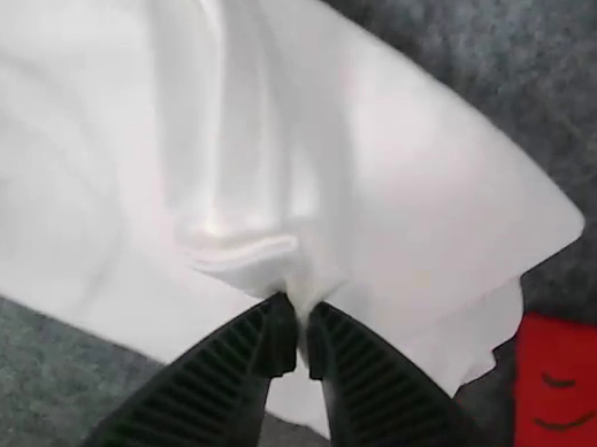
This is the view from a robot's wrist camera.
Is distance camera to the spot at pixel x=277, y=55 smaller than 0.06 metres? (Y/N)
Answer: N
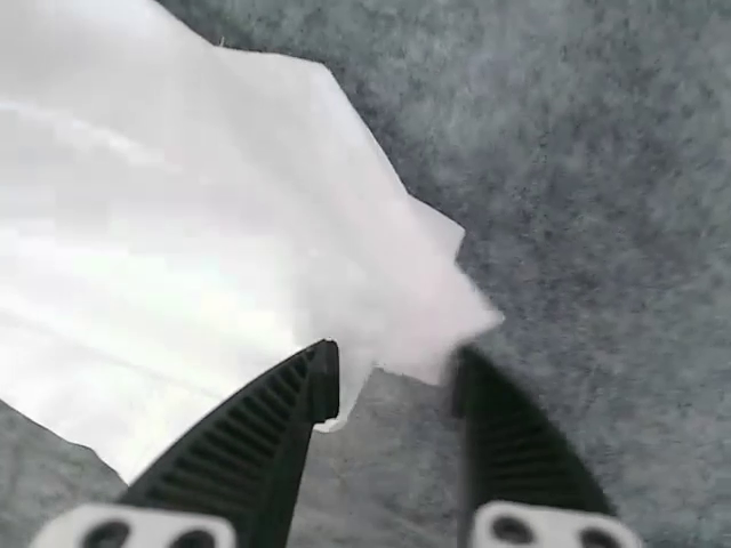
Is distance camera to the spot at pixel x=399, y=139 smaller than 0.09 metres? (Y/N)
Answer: N
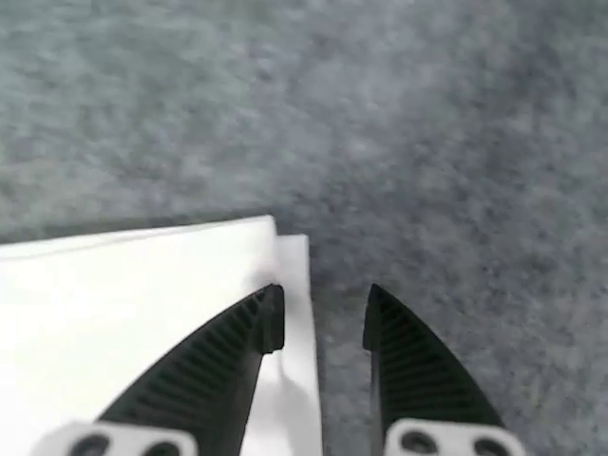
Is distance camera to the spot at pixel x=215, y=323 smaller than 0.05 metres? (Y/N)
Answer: N
